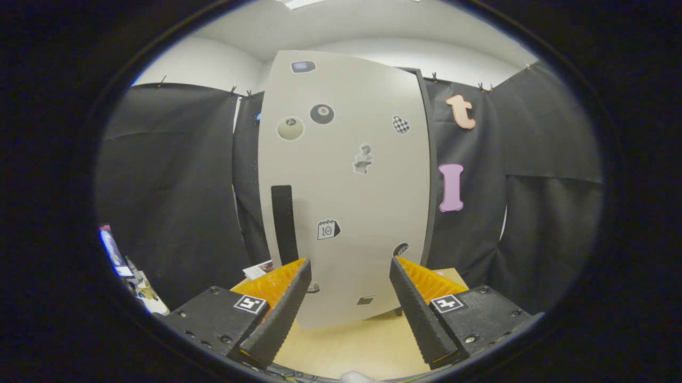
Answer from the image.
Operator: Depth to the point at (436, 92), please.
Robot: 73.9 centimeters
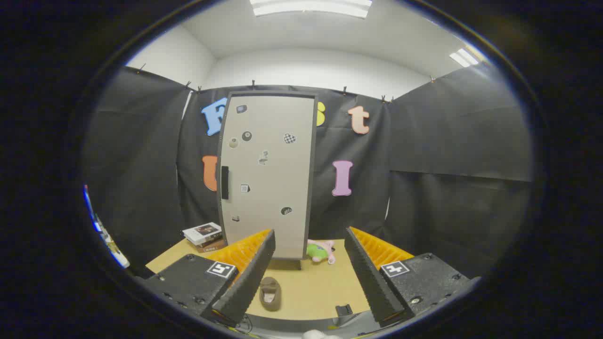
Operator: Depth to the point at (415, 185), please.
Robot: 92.4 centimeters
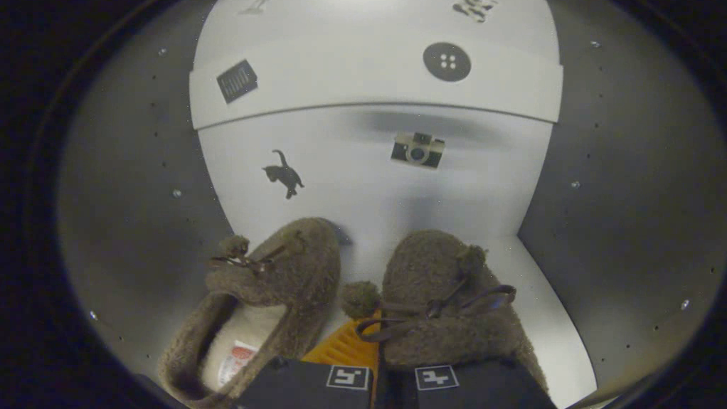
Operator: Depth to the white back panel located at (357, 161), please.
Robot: 20.0 centimeters
